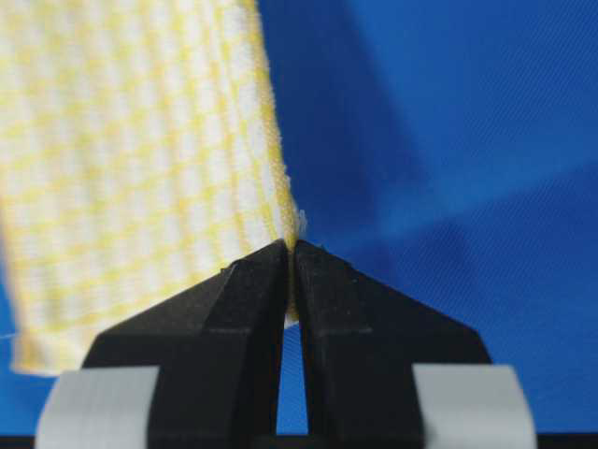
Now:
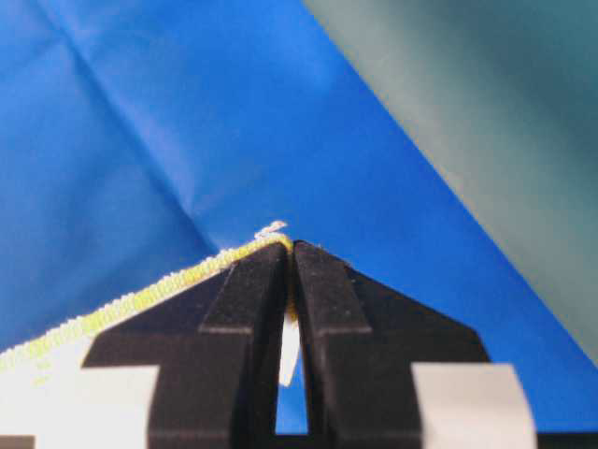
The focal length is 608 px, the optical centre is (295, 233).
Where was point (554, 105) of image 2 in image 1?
out of view
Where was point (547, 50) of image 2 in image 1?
out of view
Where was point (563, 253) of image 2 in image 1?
out of view
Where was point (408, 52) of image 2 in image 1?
out of view
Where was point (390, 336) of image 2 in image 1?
on the gripper
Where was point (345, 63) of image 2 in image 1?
out of view
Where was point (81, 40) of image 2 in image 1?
out of view
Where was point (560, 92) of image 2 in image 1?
out of view
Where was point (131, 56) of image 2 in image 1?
out of view
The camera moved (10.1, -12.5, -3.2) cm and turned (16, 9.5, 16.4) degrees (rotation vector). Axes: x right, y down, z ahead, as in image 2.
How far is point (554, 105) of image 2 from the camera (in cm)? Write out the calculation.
In image 1: out of view, so can't triangulate
Depth ≈ 33.1 cm
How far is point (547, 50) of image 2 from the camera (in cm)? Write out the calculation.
In image 1: out of view, so can't triangulate
Depth ≈ 34.5 cm
